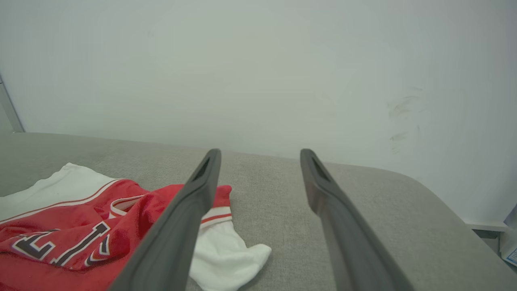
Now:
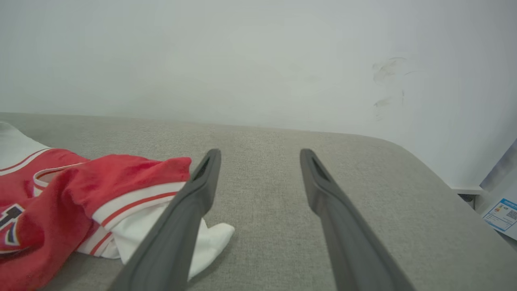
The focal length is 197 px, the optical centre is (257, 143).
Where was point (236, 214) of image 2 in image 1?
[269, 237]
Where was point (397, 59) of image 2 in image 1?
[411, 98]
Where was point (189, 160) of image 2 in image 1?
[229, 188]
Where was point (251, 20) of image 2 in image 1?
[277, 64]
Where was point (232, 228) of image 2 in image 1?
[269, 248]
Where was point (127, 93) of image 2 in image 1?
[164, 121]
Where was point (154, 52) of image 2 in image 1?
[191, 87]
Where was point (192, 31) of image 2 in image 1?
[226, 72]
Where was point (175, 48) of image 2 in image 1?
[210, 85]
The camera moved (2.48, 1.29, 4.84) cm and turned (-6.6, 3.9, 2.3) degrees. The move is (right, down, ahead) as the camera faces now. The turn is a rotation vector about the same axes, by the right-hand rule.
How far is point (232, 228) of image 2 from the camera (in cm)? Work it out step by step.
Same point in image 1: (269, 248)
Lens distortion: small
Corrected for the turn = (269, 248) rotated by (6.6, -3.9, -2.3) degrees = (259, 220)
Shift in x = 259 - 232 = 27 px
Pixels from centre = 259 - 257 = 2 px
Depth = (focal length * move right - pixels from centre * move ahead) / shift = (197 * 2.48 - 2 * 4.84) / 27 = (488.56 - 9.68) / 27 = 478.88 / 27 = 17.7 cm
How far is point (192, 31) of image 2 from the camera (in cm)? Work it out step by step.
Same point in image 1: (226, 72)
Lens distortion: small
Corrected for the turn = (226, 72) rotated by (6.6, -3.9, -2.3) degrees = (207, 46)
Shift in x = 207 - 192 = 15 px
Pixels from centre = 207 - 257 = -50 px
Depth = (focal length * move right - pixels from centre * move ahead) / shift = (197 * 2.48 - (-50) * 4.84) / 15 = (488.56 - (-242)) / 15 = 730.56 / 15 = 48.7 cm
